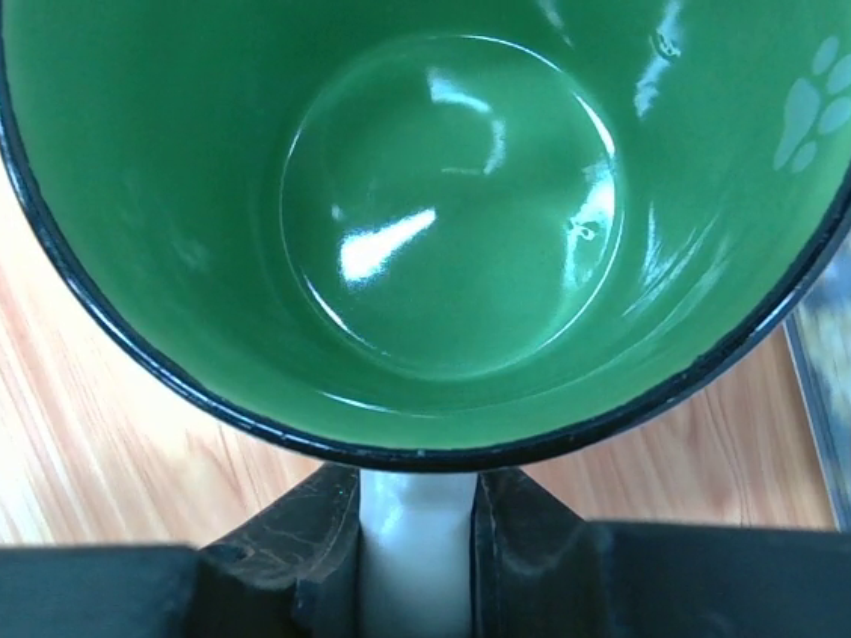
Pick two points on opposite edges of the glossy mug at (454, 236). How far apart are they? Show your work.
Physical size ≈ 9.5 cm
Opposite edges: (38, 236), (841, 236)
Apparent size = 841 - 38 = 803 px
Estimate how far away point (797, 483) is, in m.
0.245
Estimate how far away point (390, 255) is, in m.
0.153
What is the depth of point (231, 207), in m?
0.131
